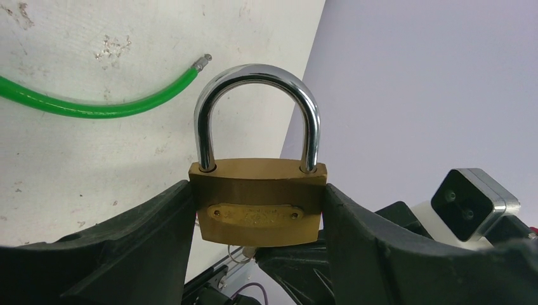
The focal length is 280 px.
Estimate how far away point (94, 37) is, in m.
0.224
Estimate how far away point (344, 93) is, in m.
0.727
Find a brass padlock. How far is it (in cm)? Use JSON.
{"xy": [258, 195], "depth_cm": 12.6}
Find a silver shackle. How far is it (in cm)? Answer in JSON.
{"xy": [256, 73], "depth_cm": 10.6}
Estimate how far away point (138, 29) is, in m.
0.257
